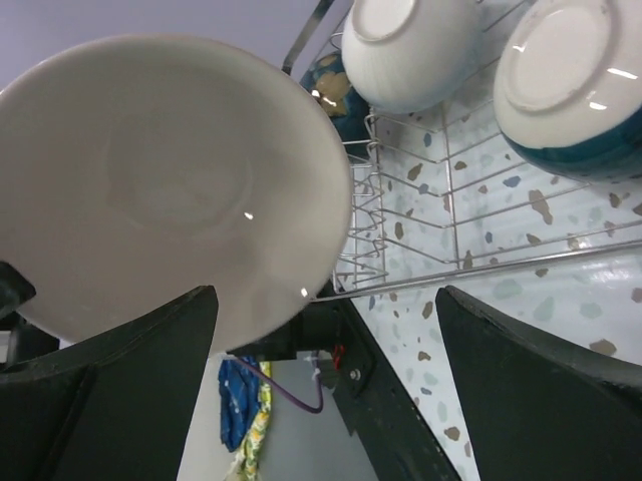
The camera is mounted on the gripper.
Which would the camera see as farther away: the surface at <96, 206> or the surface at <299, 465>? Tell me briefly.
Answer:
Looks like the surface at <299, 465>.
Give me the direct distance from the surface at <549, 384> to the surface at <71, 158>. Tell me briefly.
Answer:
Around 15.1 centimeters, point to point.
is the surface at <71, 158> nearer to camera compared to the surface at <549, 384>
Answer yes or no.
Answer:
No.
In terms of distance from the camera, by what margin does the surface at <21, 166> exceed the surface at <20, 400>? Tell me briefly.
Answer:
The surface at <21, 166> is farther by 6.1 centimeters.
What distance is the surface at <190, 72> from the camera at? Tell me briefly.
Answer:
11.5 centimeters from the camera.
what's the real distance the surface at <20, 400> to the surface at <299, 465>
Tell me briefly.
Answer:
Roughly 68.4 centimeters in a straight line.
